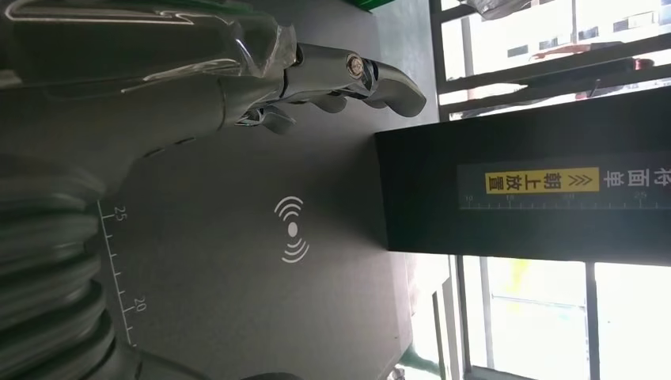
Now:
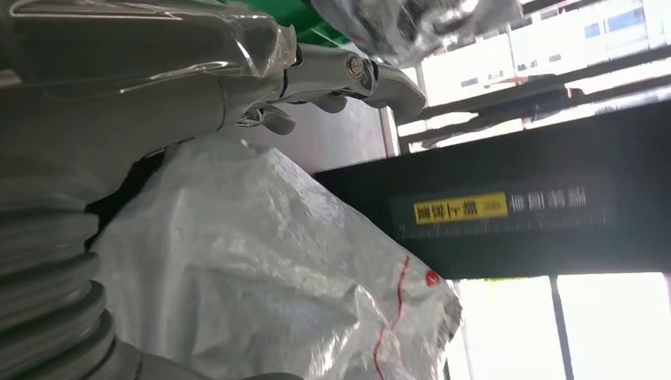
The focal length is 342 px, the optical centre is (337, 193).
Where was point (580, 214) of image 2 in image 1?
out of view
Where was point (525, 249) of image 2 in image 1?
[614, 230]
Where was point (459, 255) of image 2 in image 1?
[532, 231]
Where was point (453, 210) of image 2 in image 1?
[532, 182]
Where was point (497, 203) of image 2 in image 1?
[587, 177]
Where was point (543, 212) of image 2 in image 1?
[645, 190]
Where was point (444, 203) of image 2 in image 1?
[522, 173]
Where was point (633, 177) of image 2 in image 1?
out of view
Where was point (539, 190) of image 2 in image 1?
[644, 164]
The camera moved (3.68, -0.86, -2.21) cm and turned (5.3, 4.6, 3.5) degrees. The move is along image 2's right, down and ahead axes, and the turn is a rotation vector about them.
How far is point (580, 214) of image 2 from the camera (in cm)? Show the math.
Match in image 1: out of view, so can't triangulate
Depth ≈ 30.2 cm
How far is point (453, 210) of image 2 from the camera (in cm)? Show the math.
Match in image 1: (532, 182)
Lens distortion: small
Corrected for the turn = (532, 182) rotated by (-5.3, -4.6, -3.5) degrees = (497, 203)
Disparity in x = 497 − 453 = 44 px
Pixels from centre = 497 − 337 = 160 px
Depth = (focal length × move right − pixels from centre × move ahead) / disparity = (342 × 3.68 − 160 × (-2.21)) / 44 = (1258.56 − (-353.6)) / 44 = 1612.16 / 44 = 36.6 cm
